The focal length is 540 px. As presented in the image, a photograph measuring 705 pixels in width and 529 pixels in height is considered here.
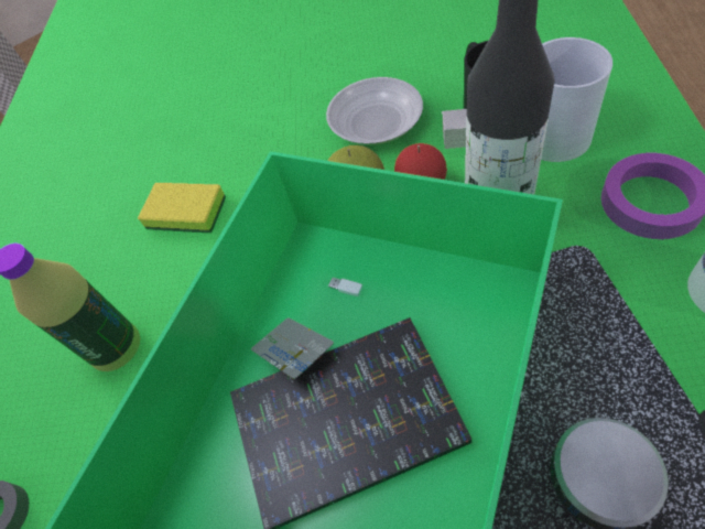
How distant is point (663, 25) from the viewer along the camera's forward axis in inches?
76.71

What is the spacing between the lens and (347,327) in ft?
1.905

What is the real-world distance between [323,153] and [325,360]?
1.031ft

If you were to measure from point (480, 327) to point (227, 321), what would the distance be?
263 millimetres

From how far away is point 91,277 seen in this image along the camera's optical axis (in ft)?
2.234

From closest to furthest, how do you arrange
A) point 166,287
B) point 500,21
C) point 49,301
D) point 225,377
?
1. point 500,21
2. point 49,301
3. point 225,377
4. point 166,287

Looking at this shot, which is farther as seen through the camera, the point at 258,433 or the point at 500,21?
the point at 258,433

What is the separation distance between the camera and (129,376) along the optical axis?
0.593m

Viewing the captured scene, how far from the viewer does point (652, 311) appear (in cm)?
54.1

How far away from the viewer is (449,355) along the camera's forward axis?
545 mm

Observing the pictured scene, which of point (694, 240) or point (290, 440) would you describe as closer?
point (290, 440)

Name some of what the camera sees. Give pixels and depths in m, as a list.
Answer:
- mug [574,101]: 0.591 m
- book [345,423]: 0.509 m
- can [608,474]: 0.434 m

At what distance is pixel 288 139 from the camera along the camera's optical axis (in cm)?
76.7

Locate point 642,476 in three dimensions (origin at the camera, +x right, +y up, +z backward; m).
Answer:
(0.230, -0.168, -0.429)

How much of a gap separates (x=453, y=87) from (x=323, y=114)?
0.190 metres

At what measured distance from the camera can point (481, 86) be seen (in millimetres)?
472

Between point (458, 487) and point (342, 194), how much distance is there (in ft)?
1.032

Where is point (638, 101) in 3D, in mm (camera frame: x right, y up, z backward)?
(370, 211, -702)
